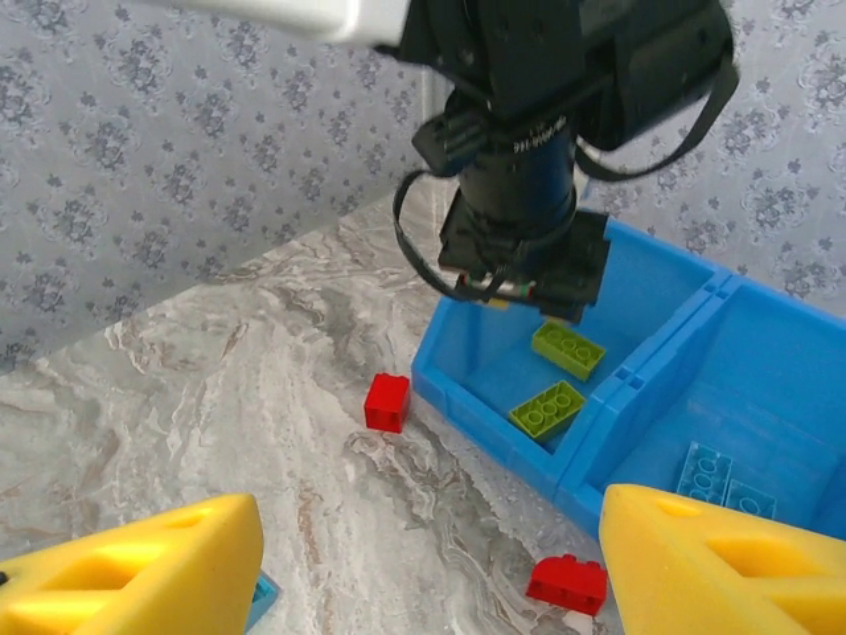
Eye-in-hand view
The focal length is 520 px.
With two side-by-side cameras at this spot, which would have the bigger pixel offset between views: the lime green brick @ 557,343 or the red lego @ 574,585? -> The red lego.
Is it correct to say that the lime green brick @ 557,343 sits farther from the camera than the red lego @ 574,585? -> Yes.
